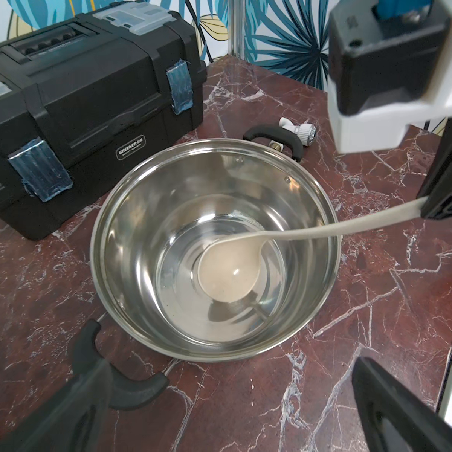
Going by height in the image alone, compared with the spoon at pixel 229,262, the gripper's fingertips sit lower.
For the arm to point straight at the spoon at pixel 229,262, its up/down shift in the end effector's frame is 9 cm down.
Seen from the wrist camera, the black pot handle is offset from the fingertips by 5 cm to the right.
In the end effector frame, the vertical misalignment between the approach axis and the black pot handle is 4 cm up.
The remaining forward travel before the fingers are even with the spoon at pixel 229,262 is 20 cm.
